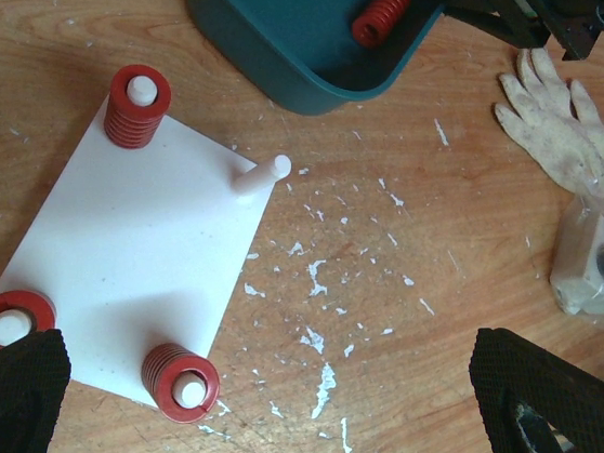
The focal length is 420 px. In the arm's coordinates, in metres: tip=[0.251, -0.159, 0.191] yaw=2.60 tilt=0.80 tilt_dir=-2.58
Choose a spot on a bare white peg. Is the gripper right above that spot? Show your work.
Bare white peg: pixel (275, 169)
Where the gripper would land: (149, 324)
Offset right in the image ≈ 0.052 m
Offset up in the image ≈ 0.081 m
Image right, in the arm's axes = (cos(yaw), sin(yaw)) = (cos(2.60), sin(2.60)) = (-0.857, 0.516)
Image up, in the arm's axes = (-sin(yaw), cos(yaw)) = (-0.516, -0.857)
Move = offset right × image right + offset up × image up = 0.052 × (-0.857, 0.516) + 0.081 × (-0.516, -0.857) = (-0.086, -0.043) m
New position = tip + move = (0.251, -0.159) + (-0.086, -0.043) = (0.165, -0.202) m
Distance to move = √((-0.086)² + (-0.043)²) = 0.096 m
Lined up (within 0.02 m)? 0.096 ≥ 0.02, so no
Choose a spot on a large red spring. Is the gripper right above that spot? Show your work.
Large red spring: pixel (169, 362)
Where the gripper would land: (149, 324)
Offset right in the image ≈ 0.003 m
Offset up in the image ≈ -0.016 m
Image right, in the arm's axes = (cos(yaw), sin(yaw)) = (cos(2.60), sin(2.60)) = (-0.857, 0.516)
Image up, in the arm's axes = (-sin(yaw), cos(yaw)) = (-0.516, -0.857)
Move = offset right × image right + offset up × image up = 0.003 × (-0.857, 0.516) + (-0.016) × (-0.516, -0.857) = (0.006, 0.015) m
New position = tip + move = (0.251, -0.159) + (0.006, 0.015) = (0.257, -0.144) m
Distance to move = √(0.006² + 0.015²) = 0.016 m
Lined up (within 0.02 m)? 0.016 < 0.02, so yes
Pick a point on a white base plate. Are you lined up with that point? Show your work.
White base plate: pixel (135, 244)
Where the gripper would land: (149, 324)
Offset right in the image ≈ -0.010 m
Offset up in the image ≈ 0.044 m
Image right, in the arm's axes = (cos(yaw), sin(yaw)) = (cos(2.60), sin(2.60)) = (-0.857, 0.516)
Image up, in the arm's axes = (-sin(yaw), cos(yaw)) = (-0.516, -0.857)
Move = offset right × image right + offset up × image up = -0.010 × (-0.857, 0.516) + 0.044 × (-0.516, -0.857) = (-0.014, -0.043) m
New position = tip + move = (0.251, -0.159) + (-0.014, -0.043) = (0.237, -0.202) m
Distance to move = √((-0.014)² + (-0.043)²) = 0.045 m
Lined up (within 0.02 m)? 0.045 ≥ 0.02, so no
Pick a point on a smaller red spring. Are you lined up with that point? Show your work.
Smaller red spring: pixel (373, 25)
Where the gripper would land: (149, 324)
Offset right in the image ≈ 0.164 m
Offset up in the image ≈ 0.234 m
Image right, in the arm's axes = (cos(yaw), sin(yaw)) = (cos(2.60), sin(2.60)) = (-0.857, 0.516)
Image up, in the arm's axes = (-sin(yaw), cos(yaw)) = (-0.516, -0.857)
Move = offset right × image right + offset up × image up = 0.164 × (-0.857, 0.516) + 0.234 × (-0.516, -0.857) = (-0.261, -0.116) m
New position = tip + move = (0.251, -0.159) + (-0.261, -0.116) = (-0.010, -0.275) m
Distance to move = √((-0.261)² + (-0.116)²) = 0.286 m
Lined up (within 0.02 m)? 0.286 ≥ 0.02, so no
